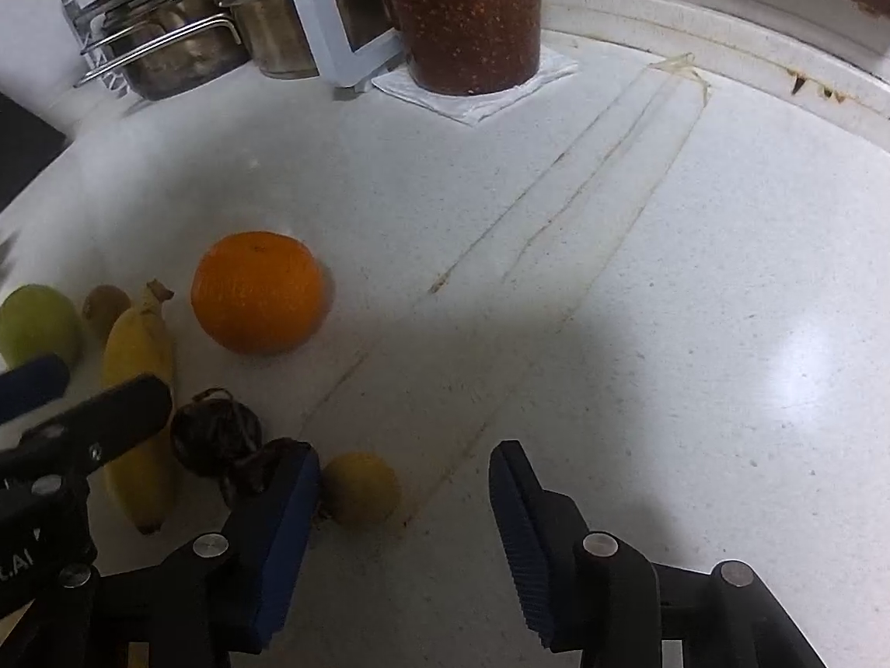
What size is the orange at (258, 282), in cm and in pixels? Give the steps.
True size: about 4.3 cm
Edges: (256, 353), (260, 231)
Apparent size = sqrt((260 - 256)^2 + (353 - 231)^2) = 122 px
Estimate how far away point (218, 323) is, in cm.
15.7
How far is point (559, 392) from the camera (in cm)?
14.4
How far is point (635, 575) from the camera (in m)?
0.065
